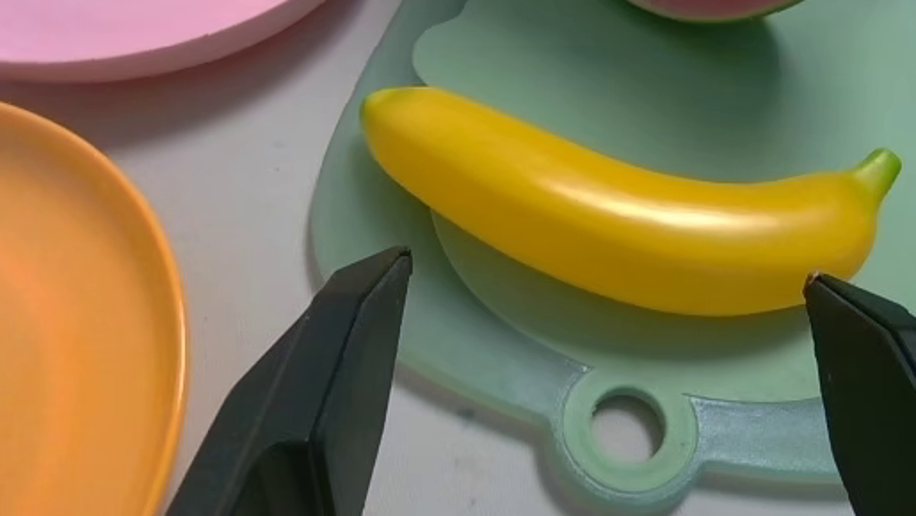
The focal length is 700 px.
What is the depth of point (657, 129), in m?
0.242
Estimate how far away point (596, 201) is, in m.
0.188
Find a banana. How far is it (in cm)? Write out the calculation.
Pixel: (641, 209)
Endpoints: (395, 180), (871, 245)
Size in the image = √((871 - 395)² + (245 - 180)²) = 480 px
Physical size ≈ 13.8 cm
Depth = focal length · physical size / size in the image = 700 · 13.8 / 480 = 20.1 cm
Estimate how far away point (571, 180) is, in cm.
19.0
